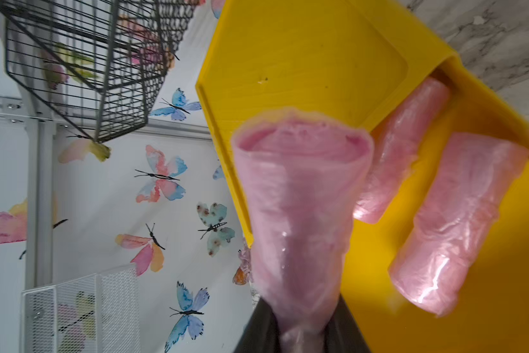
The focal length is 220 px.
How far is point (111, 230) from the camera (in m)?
0.49
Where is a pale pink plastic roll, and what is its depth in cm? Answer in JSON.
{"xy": [482, 162], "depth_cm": 11.1}
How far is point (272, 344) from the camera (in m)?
0.07
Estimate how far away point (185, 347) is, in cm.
53.5
